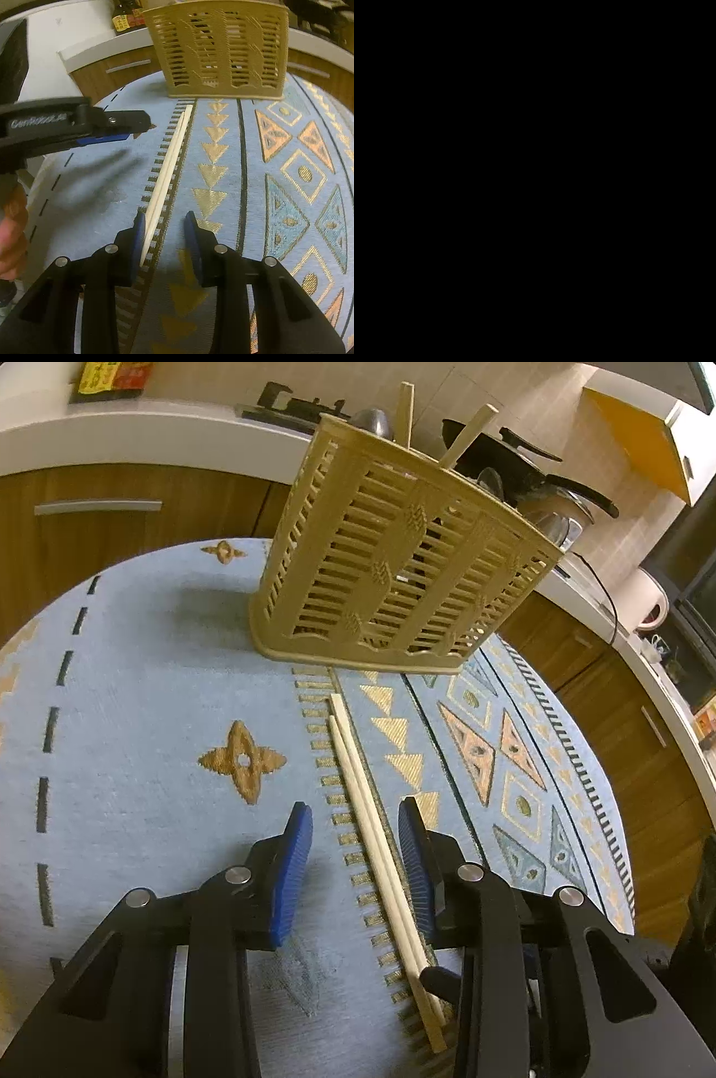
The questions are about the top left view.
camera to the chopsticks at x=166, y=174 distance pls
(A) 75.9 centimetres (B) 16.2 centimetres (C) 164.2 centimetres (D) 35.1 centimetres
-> B
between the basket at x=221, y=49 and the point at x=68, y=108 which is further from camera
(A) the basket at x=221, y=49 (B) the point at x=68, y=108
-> A
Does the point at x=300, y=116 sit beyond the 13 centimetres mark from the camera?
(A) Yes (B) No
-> A
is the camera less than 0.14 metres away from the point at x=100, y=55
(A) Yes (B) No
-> B
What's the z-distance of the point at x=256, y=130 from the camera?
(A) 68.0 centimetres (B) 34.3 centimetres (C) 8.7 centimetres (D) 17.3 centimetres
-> D
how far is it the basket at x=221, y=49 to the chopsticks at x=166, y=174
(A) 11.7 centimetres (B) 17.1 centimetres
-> B
